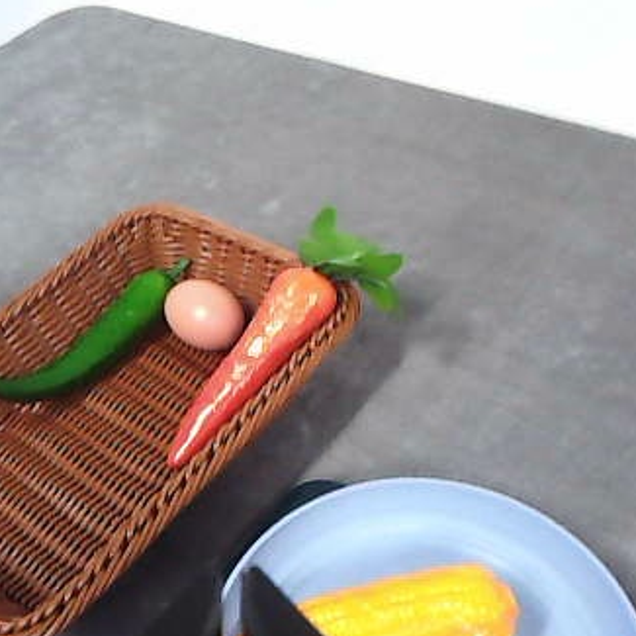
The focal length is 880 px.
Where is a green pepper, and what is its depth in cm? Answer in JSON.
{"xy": [108, 339], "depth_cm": 56.3}
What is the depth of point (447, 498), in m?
0.46
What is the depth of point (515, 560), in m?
0.44
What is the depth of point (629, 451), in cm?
49.5
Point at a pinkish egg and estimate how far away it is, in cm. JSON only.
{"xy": [204, 314], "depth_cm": 54.6}
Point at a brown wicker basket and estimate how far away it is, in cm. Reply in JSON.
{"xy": [8, 509], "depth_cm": 51.4}
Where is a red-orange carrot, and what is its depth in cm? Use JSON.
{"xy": [300, 296], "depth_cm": 49.8}
